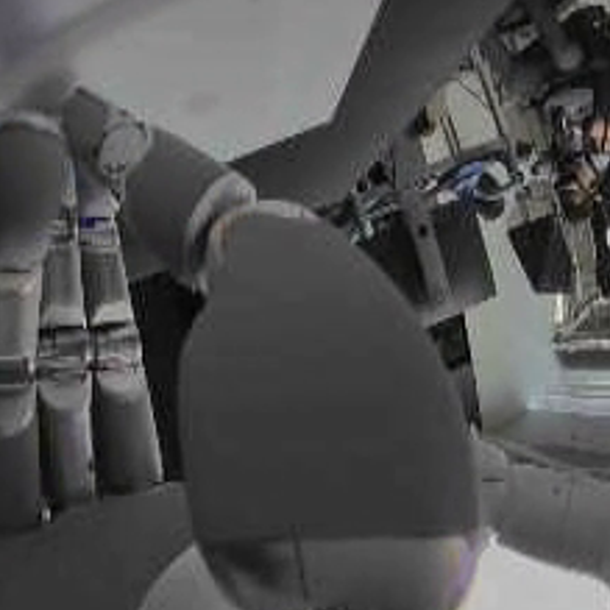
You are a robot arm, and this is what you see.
- Determine the additional camera distance of the spot at 463,29 over the spot at 396,15.
a) 1.6 in
b) 2.3 in
- a
- Calculate the distance from the spot at 494,252 to the spot at 341,12.
a) 133.1 in
b) 30.6 in
c) 63.8 in
- a
- Looking at this photo, what's the depth of the spot at 343,68?
a) 7.5 in
b) 4.3 in
- a
- Now find how far the spot at 396,15 is from the spot at 460,190.
a) 122.6 in
b) 59.0 in
- b
- Estimate depth: the spot at 460,190.
a) 200.6 in
b) 32.6 in
c) 109.4 in
d) 59.7 in
- d
